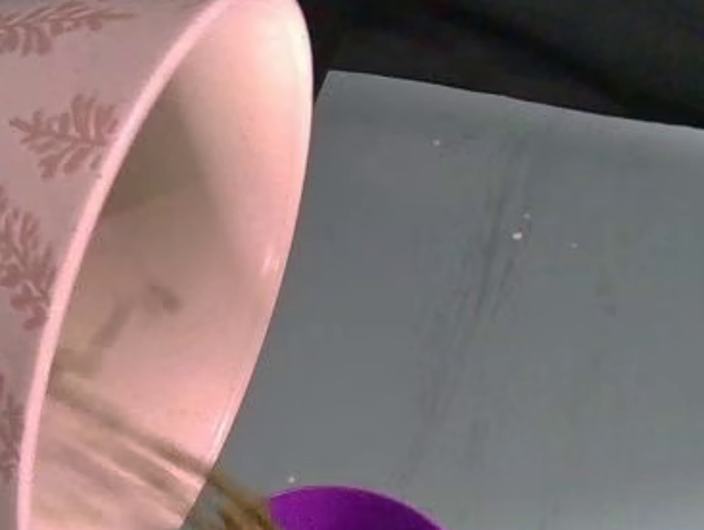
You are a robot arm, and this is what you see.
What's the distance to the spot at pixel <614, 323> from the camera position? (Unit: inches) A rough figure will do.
The camera is separated from the spot at pixel <614, 323> by 31 inches.
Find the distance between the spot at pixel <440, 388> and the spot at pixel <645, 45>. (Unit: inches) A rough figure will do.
In the real scene, the spot at pixel <440, 388> and the spot at pixel <645, 45> are separated by 16 inches, point to point.
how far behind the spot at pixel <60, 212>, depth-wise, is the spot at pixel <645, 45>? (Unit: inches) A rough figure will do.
The distance from the camera to the spot at pixel <645, 45> minus the distance to the spot at pixel <60, 212> comes out to 28 inches.
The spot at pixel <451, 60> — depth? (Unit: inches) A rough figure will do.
The distance from the camera to the spot at pixel <451, 60> is 31 inches.
